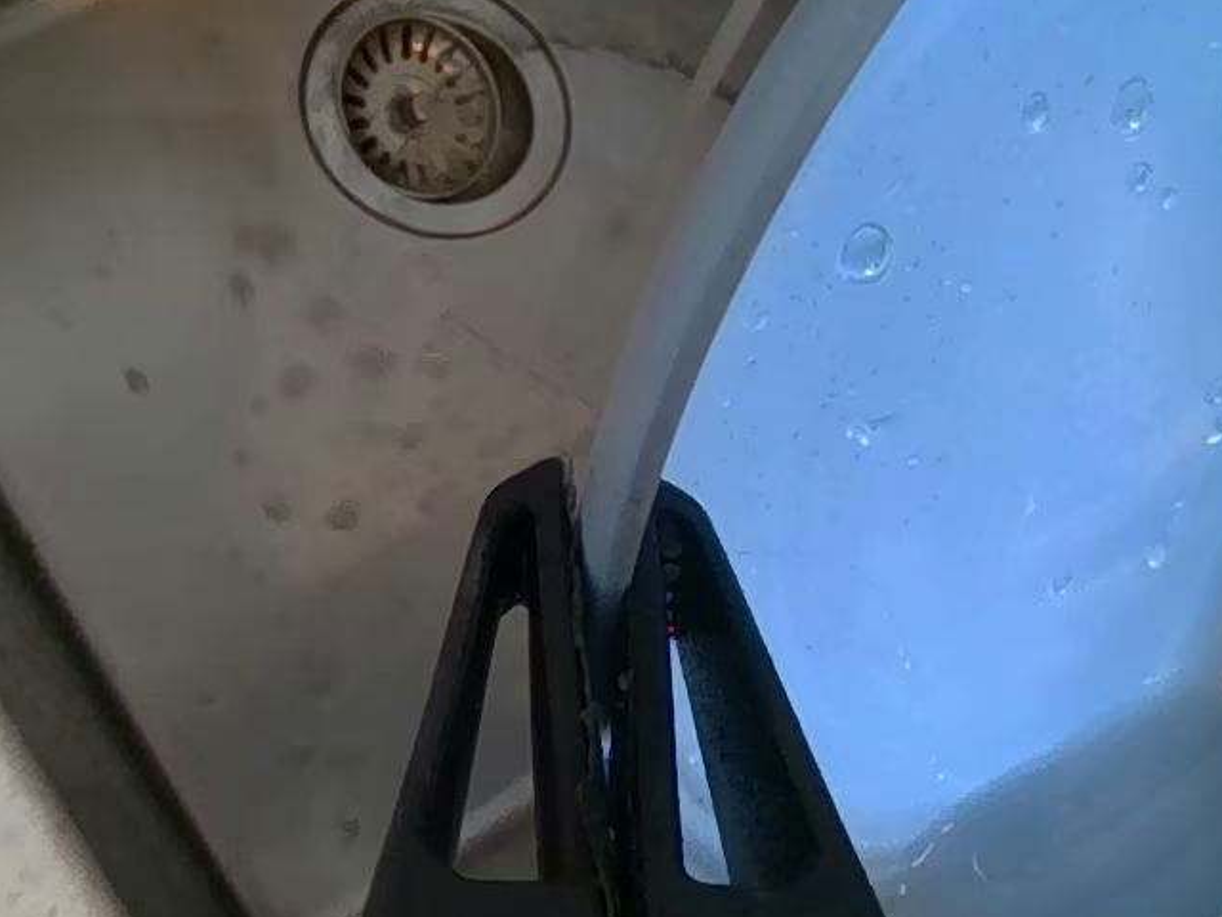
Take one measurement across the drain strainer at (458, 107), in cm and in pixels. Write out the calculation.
True size ≈ 11.8 cm
Edge pixels: (302, 107), (568, 107)
Size in the image = 568 - 302 = 266 px
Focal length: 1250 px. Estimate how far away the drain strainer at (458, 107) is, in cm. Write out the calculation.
Distance = focal length × true size / size in the image = 1250 × 11.8 / 266 = 55.5 cm
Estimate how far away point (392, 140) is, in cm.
53.5
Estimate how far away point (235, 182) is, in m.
0.515
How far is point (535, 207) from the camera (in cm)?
54.6
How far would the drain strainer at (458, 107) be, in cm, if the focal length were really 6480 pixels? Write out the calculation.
Distance = focal length × true size / size in the image = 6480 × 11.8 / 266 = 287.5 cm
